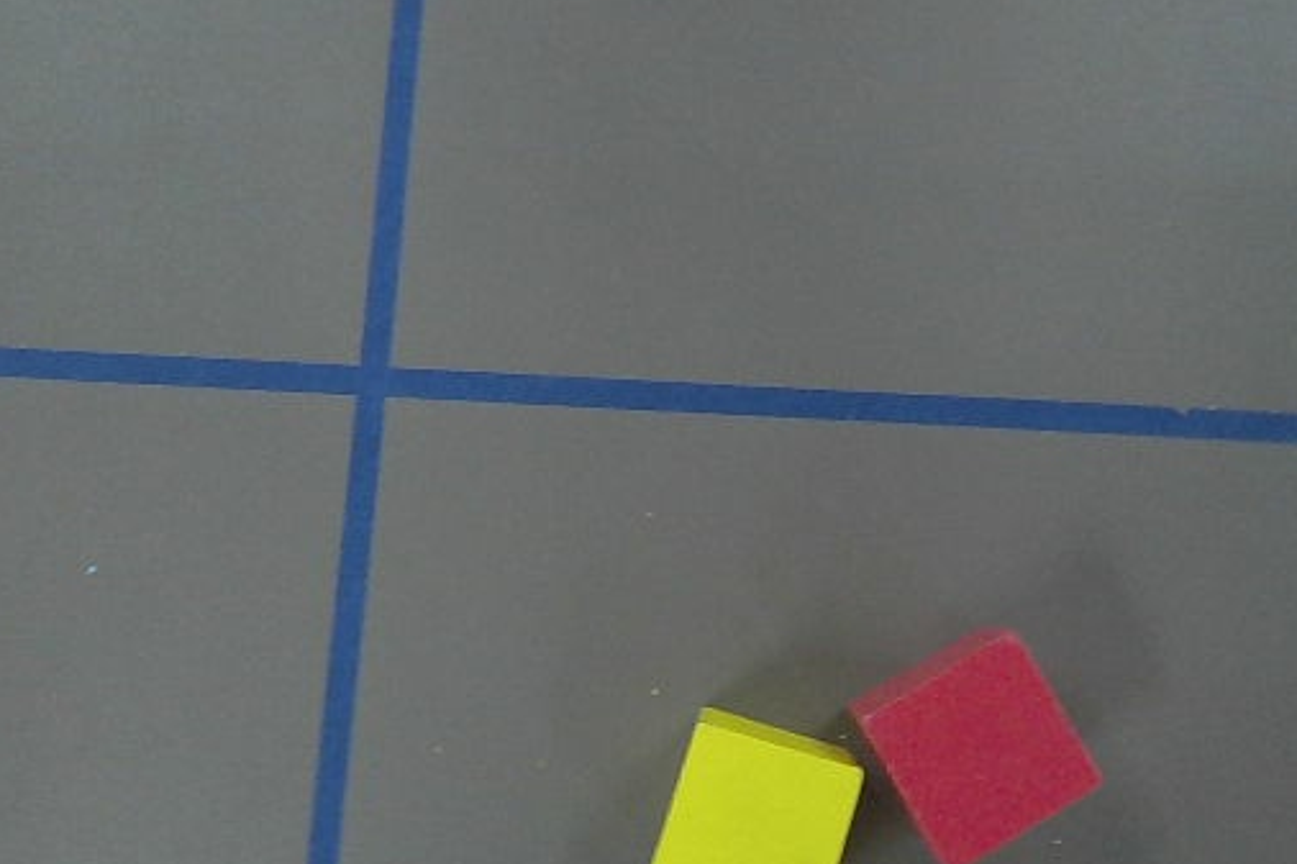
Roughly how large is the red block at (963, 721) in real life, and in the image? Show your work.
Real size ≈ 5.0 cm
Endpoints: (929, 663), (1026, 829)
Size in pixels = sqrt((1026 - 929)^2 + (829 - 663)^2) = 192 px
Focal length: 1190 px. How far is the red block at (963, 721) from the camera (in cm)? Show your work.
Distance from the camera = focal length * real size / size in pixels = 1190 * 5.0 / 192 = 31.0 cm
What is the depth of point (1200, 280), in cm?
38.3
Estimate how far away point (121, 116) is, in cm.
39.4
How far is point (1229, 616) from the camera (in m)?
0.372
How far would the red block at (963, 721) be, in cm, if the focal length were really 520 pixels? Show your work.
Distance from the camera = focal length * real size / size in pixels = 520 * 5.0 / 192 = 13.5 cm
